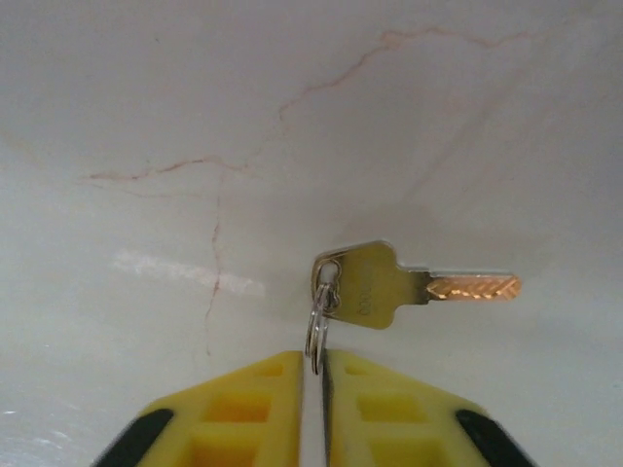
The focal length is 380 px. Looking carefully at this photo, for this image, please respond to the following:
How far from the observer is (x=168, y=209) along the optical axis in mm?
102

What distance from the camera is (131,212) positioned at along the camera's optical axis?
0.339ft

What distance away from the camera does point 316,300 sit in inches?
4.09

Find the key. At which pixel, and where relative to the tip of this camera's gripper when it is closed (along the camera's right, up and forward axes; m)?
(375, 289), offset (0.016, 0.019, 0.006)

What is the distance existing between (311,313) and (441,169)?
0.168 feet

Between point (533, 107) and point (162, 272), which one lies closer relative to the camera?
point (533, 107)

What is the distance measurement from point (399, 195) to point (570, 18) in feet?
0.162

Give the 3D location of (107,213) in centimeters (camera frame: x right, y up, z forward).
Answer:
(-5.5, 0.5, 10.4)

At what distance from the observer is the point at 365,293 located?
10.0cm

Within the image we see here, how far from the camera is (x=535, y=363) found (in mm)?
104

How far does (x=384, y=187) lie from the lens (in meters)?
0.093

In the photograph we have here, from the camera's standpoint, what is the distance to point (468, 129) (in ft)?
0.285

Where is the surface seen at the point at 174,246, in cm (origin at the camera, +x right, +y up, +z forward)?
(-3.7, -0.4, 10.5)

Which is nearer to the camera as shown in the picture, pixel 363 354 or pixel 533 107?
pixel 533 107

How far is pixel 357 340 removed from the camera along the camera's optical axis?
108 millimetres

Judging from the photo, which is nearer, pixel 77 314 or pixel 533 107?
pixel 533 107

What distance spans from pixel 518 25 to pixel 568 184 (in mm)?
37
